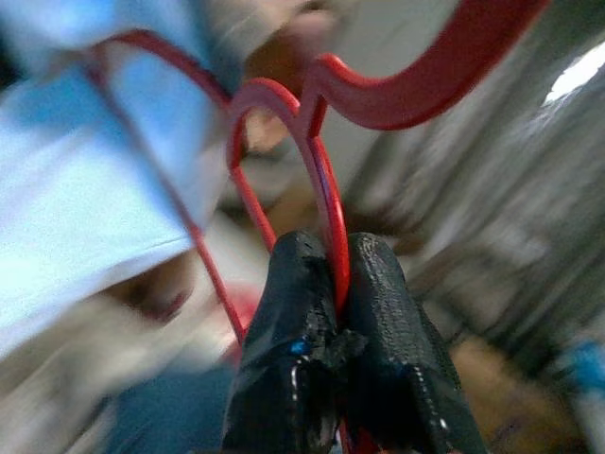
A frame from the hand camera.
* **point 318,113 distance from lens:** 71 millimetres
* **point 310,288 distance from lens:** 67 millimetres
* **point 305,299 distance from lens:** 65 millimetres
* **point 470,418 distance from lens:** 56 millimetres
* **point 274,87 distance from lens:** 86 millimetres
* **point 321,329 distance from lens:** 61 millimetres
